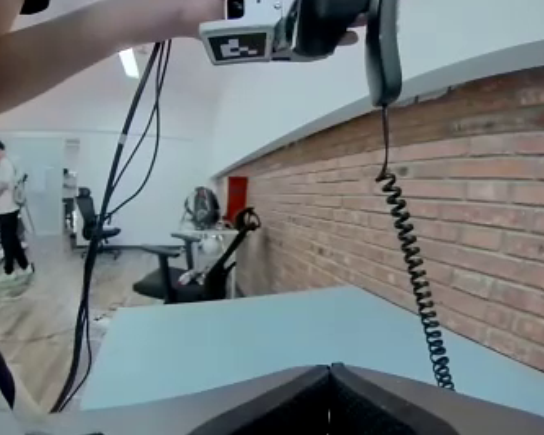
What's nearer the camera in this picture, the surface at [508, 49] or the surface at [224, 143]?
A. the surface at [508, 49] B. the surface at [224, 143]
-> A
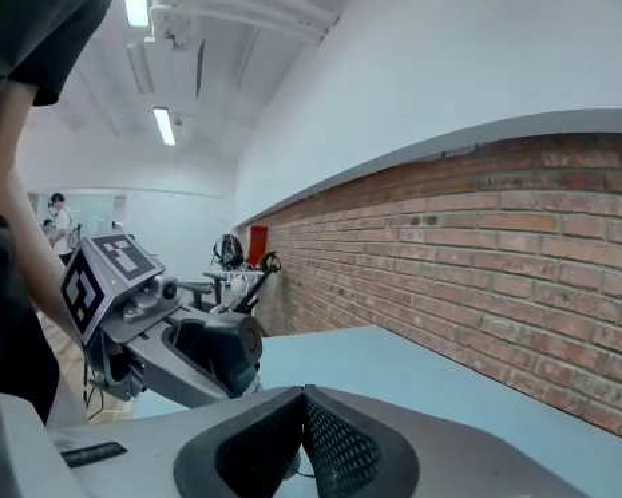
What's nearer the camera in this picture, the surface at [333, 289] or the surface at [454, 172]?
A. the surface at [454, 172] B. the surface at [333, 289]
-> A
